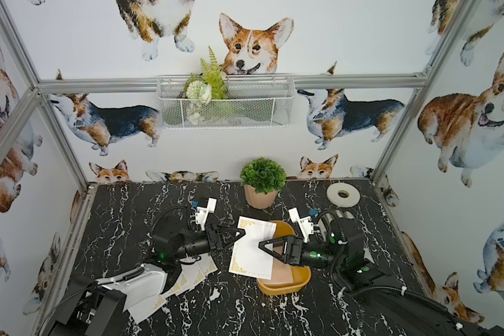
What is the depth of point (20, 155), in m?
0.870
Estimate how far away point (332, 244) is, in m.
0.655
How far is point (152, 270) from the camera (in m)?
0.640
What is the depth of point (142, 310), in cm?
89.9
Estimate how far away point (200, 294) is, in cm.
94.1
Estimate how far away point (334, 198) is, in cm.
118.3
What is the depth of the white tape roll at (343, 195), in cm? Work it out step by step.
Physical span ≈ 12.9 cm
Edges: (326, 195), (360, 195)
Apparent span = 360 − 326 = 34 px
Focal length ≈ 310 px
Depth = focal length × physical span ÷ apparent span = 310 × 12.9 ÷ 34 = 117.6 cm
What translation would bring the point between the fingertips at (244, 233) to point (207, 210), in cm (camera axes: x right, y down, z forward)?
-9.4, -6.0, -0.9
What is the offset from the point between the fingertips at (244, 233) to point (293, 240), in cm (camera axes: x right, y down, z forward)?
10.8, 1.0, -7.6
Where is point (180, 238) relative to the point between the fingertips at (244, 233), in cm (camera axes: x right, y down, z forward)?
-15.1, 0.5, -8.9
